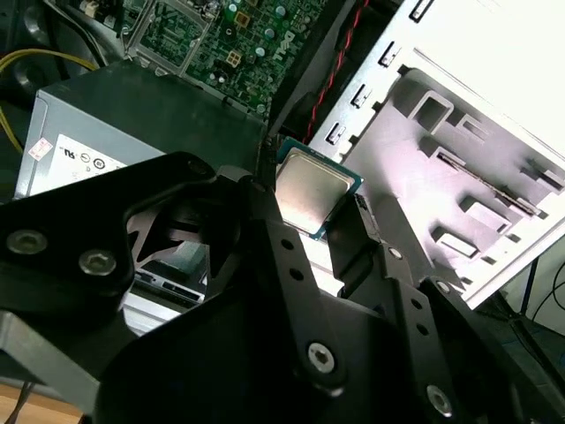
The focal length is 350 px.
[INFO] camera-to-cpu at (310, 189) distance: 14.5 centimetres
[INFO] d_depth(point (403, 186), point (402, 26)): 22.7 centimetres
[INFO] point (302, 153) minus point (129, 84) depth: -11.3 centimetres
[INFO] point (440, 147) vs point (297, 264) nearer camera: point (297, 264)
